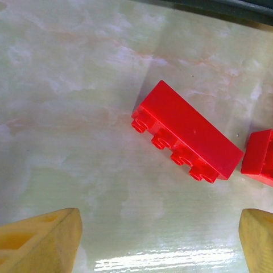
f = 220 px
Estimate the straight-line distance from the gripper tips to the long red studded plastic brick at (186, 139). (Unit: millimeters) 39
